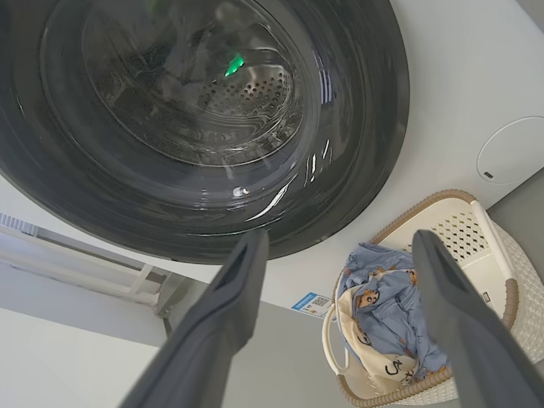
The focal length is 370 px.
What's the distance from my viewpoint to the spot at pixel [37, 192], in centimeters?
50.2 cm.
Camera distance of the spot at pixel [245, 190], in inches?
20.8 in.
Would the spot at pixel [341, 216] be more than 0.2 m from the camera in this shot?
Yes.
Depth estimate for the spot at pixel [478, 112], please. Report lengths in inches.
15.8 in.
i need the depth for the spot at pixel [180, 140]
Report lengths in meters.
0.506 m.
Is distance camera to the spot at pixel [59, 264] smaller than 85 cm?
No.
